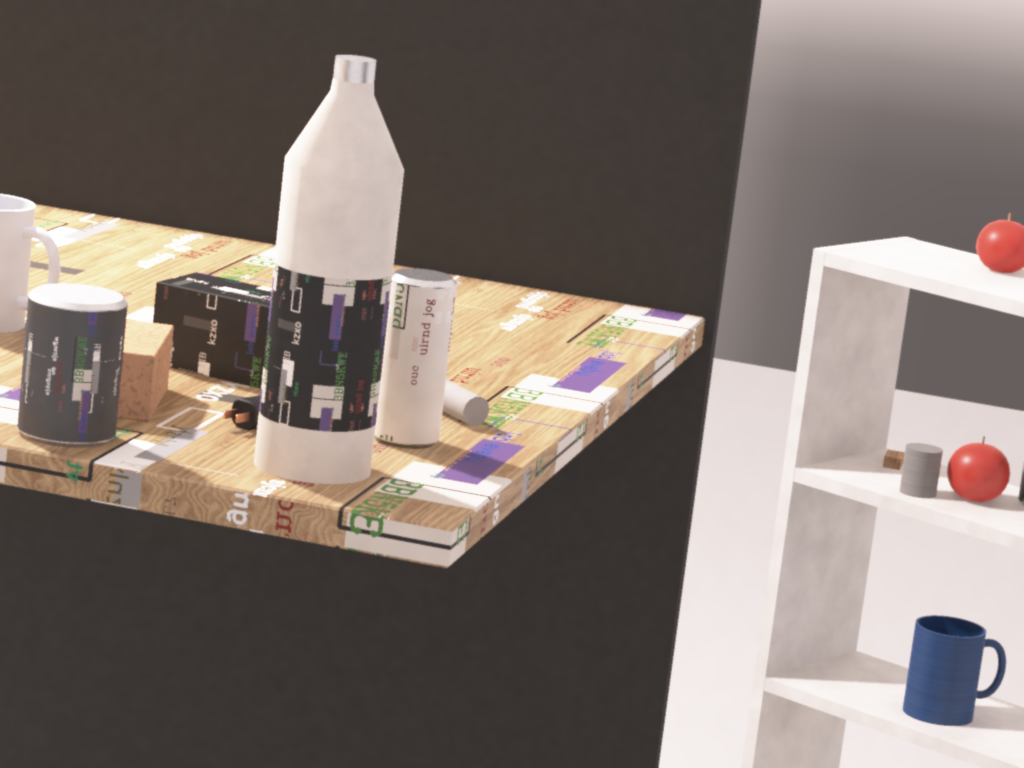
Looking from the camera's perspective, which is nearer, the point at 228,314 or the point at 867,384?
the point at 228,314

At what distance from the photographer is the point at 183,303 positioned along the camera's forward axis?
9.032ft

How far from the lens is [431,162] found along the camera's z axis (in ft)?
10.73

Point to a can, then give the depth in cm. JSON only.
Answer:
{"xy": [72, 365], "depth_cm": 246.6}

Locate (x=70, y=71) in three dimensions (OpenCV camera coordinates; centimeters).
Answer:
(-44.3, -31.4, 335.1)

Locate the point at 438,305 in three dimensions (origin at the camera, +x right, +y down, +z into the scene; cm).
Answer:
(-5.7, -6.0, 257.4)

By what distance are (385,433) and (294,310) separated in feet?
0.62

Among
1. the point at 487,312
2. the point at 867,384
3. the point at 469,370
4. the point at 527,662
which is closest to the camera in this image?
the point at 469,370

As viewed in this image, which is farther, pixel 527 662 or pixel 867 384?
pixel 867 384

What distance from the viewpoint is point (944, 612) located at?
546.5 centimetres

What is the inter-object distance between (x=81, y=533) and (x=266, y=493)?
1057 mm

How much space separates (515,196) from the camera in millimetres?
3255

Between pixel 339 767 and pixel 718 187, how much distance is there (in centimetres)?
72.5

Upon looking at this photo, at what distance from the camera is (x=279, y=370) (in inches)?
96.88

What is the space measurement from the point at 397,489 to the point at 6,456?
0.29 m

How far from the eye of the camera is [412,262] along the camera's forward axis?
3.29m

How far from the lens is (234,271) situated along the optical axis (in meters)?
3.18

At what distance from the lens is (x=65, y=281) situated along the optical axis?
3048 millimetres
